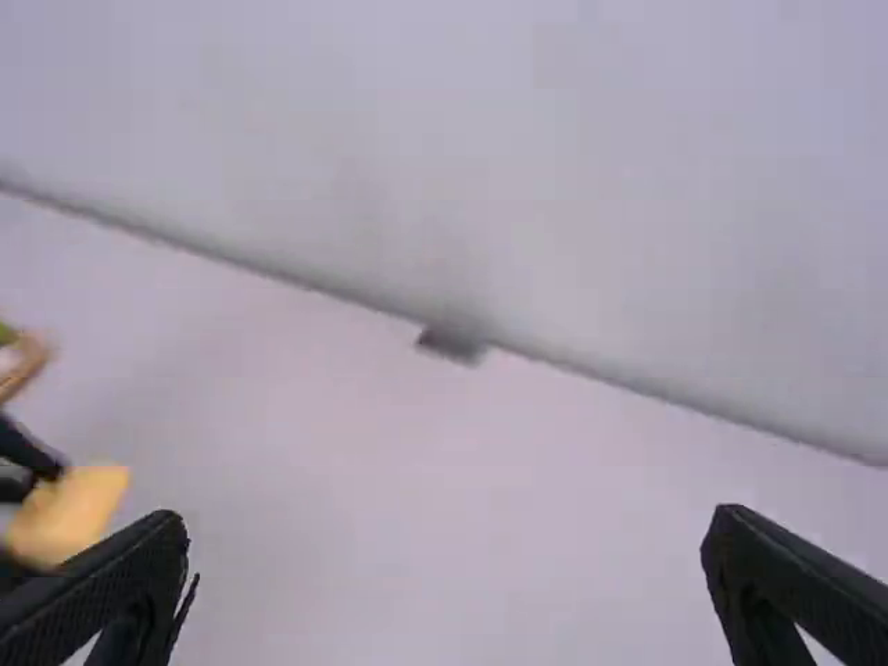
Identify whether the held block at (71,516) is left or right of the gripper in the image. Compared with the jaws, the held block at (71,516) is off to the left.
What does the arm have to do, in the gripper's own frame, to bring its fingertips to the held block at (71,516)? The fingertips will meet the held block at (71,516) after a gripper-frame move of 0.130 m to the left, 0.063 m down and 0.069 m forward.
